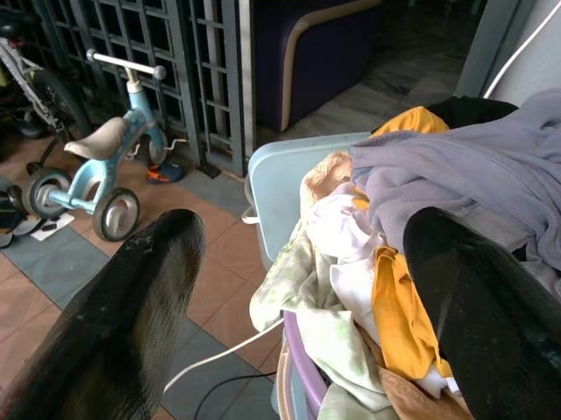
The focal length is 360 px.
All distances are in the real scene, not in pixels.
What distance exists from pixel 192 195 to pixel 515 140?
43.39 inches

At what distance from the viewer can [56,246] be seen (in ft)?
3.58

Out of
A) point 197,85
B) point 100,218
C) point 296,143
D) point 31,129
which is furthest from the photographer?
point 31,129

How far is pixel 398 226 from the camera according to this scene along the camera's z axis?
9.65 inches

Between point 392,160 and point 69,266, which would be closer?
point 392,160

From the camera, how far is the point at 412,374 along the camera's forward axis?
0.828ft

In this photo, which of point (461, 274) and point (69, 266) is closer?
point (461, 274)

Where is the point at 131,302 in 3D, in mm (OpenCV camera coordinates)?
(-26, 16, 60)

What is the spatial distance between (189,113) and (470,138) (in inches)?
42.41

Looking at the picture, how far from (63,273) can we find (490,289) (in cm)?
119.8

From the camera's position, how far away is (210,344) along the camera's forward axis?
2.982 feet

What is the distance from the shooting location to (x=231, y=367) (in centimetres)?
87.5

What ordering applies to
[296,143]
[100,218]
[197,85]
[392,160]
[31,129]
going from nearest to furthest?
[392,160] → [296,143] → [100,218] → [197,85] → [31,129]

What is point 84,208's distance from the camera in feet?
3.59

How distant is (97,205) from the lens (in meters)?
1.02

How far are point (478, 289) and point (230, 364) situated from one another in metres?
0.91

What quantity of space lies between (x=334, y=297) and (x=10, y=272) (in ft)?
3.64

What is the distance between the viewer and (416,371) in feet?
0.82

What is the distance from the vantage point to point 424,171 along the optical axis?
0.26 meters

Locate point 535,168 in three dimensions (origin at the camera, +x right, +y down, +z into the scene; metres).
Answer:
(0.168, -0.027, 0.236)

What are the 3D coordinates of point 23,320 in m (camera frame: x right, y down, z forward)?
(-0.703, 0.301, 0.943)

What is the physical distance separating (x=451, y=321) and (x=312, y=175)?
1.097 ft

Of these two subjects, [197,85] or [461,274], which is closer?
[461,274]
